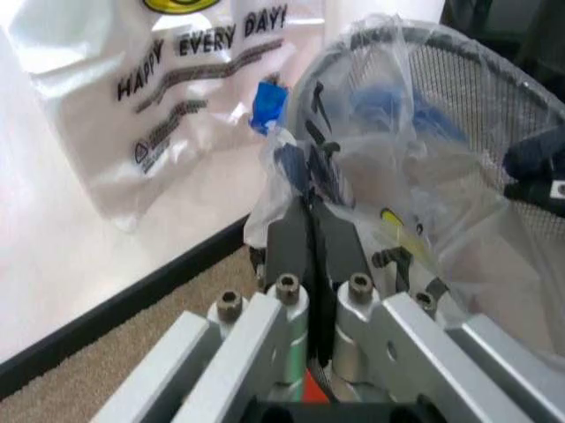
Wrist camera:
4 centimetres: is pixel (305, 306) farther than that from the camera? Yes or no?
Yes.
How far off is pixel (26, 85) from whoever took this picture in centimetres?
26.9 centimetres.
Any idea how far pixel (431, 366) is from pixel (400, 112) in centimetres?
17.7 centimetres.
Tell me if pixel (457, 113) is farther away than pixel (385, 75). Yes or no?
Yes.
Which has the larger distance to the camera, pixel (400, 112) or pixel (431, 366)?
Pixel (400, 112).
What distance separates pixel (36, 34) from the camera in centimetres?
21.5 centimetres.
How much distance lies between pixel (26, 85) and pixel (457, 113), point to point in centimetres?
39.2 centimetres.
